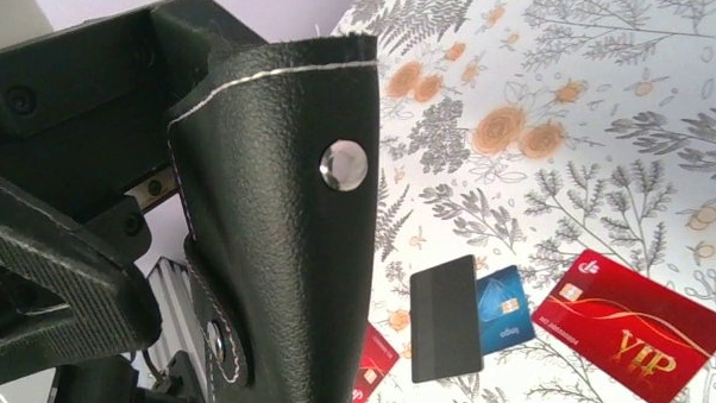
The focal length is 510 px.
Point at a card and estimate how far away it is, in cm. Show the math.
Pixel: (632, 325)
Edge pixels: (565, 273), (699, 368)
Apparent size = √((699 - 565)² + (368 - 273)²) = 164 px
Physical size ≈ 8.3 cm
Depth = focal length · physical size / apparent size = 510 · 8.3 / 164 = 25.8 cm
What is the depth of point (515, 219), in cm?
34.6
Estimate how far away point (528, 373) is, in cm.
29.8
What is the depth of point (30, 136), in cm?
13.6
